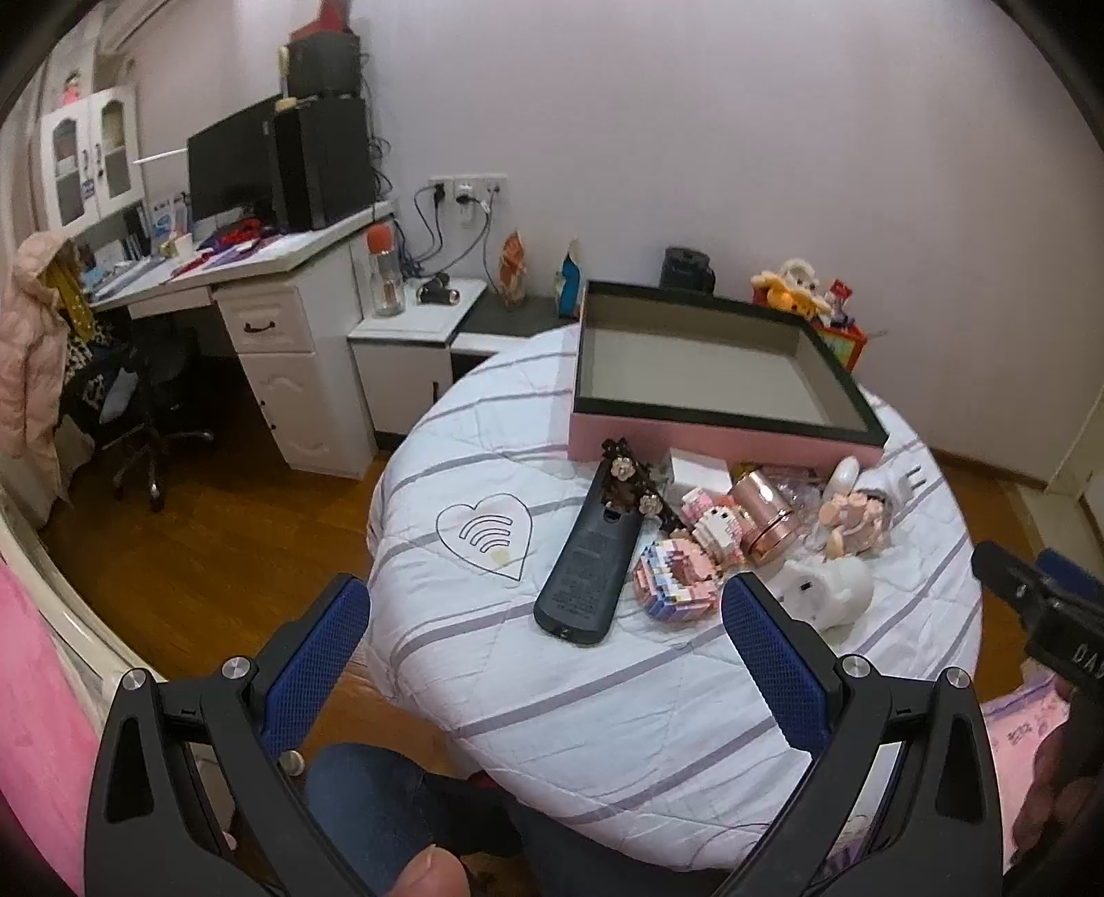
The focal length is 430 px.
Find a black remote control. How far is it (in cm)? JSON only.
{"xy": [577, 602], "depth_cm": 23.1}
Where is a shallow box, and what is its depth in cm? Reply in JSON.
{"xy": [673, 368], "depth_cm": 42.3}
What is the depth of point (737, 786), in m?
0.153
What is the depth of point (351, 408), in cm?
113.2
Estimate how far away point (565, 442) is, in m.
0.342
